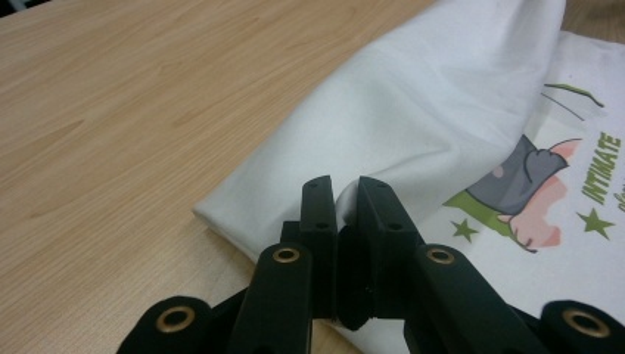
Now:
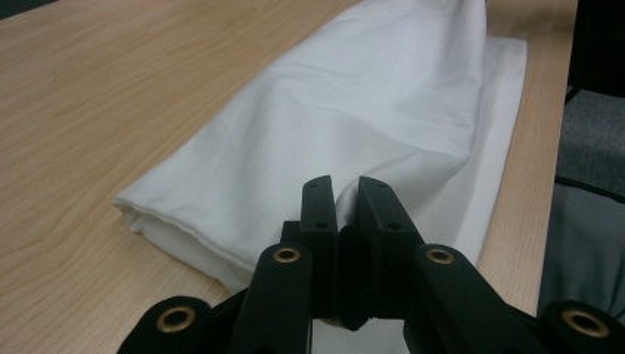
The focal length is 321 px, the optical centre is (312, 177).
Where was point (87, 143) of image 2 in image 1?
[220, 172]
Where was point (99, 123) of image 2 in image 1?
[228, 142]
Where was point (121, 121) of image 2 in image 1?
[255, 142]
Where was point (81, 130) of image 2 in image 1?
[208, 151]
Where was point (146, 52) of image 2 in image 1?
[262, 44]
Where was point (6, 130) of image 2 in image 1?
[119, 141]
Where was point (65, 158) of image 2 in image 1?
[197, 191]
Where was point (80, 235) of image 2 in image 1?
hidden
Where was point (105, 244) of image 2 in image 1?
hidden
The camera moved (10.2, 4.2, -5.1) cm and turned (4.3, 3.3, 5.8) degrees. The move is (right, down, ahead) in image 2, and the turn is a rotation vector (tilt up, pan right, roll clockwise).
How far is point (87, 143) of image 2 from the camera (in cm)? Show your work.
Match in image 1: (220, 172)
Lens distortion: small
Corrected for the turn = (220, 172) rotated by (-4.3, -3.3, -5.8) degrees = (201, 207)
Parallax in x = 201 − 87 = 114 px
Pixels from centre = 201 − 312 = -111 px
Depth = (focal length × move right − pixels from centre × move ahead) ÷ parallax = (321 × 10.2 − (-111) × (-5.1)) ÷ 114 = (3274.2 − 566.1) ÷ 114 = 2708.1 ÷ 114 = 23.8 cm
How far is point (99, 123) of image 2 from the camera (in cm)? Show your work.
Match in image 1: (228, 142)
Lens distortion: small
Corrected for the turn = (228, 142) rotated by (-4.3, -3.3, -5.8) degrees = (206, 176)
Parallax in x = 206 − 99 = 107 px
Pixels from centre = 206 − 312 = -106 px
Depth = (focal length × move right − pixels from centre × move ahead) ÷ parallax = (321 × 10.2 − (-106) × (-5.1)) ÷ 107 = (3274.2 − 540.6) ÷ 107 = 2733.6 ÷ 107 = 25.5 cm
